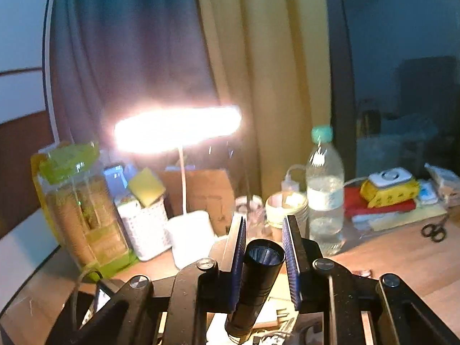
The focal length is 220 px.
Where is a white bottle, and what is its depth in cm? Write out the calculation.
Position in the image: (325, 169)
Edges: (306, 190), (343, 190)
Size in pixels = 343 - 306 = 37 px
Real size ≈ 6.0 cm
Distance = focal length · real size / size in pixels = 220 · 6.0 / 37 = 35.7 cm
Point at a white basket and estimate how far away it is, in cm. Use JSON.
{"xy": [145, 230], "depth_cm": 38.8}
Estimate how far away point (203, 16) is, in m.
0.374
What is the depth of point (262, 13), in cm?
39.8
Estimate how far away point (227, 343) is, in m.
0.201
